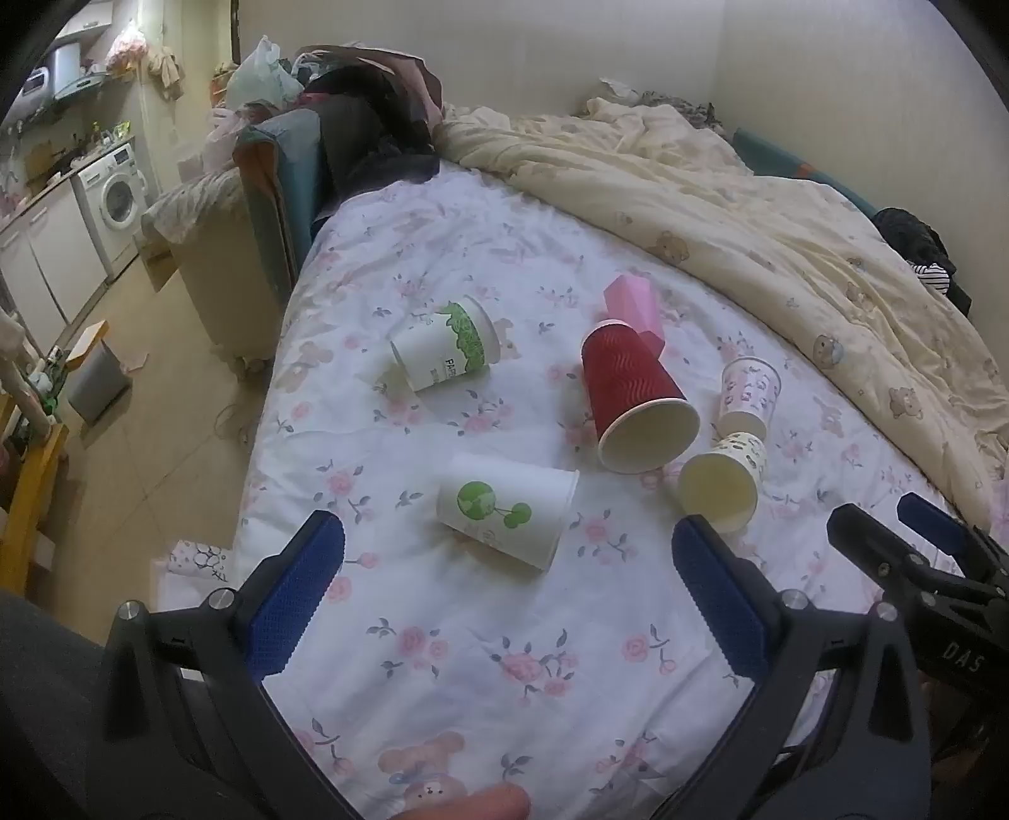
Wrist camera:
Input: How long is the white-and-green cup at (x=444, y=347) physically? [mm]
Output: 87 mm end to end.
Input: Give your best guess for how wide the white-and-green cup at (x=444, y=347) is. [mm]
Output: It's about 60 mm across.
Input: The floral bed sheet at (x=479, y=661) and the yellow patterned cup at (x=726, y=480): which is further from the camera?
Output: My answer is the yellow patterned cup.
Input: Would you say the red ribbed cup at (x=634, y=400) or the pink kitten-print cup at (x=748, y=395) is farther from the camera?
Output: The pink kitten-print cup sits farther back.
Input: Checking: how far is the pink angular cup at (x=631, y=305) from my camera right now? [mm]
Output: Estimated at 406 mm.
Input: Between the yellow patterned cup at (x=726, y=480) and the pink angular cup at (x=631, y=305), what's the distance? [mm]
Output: Around 225 mm.
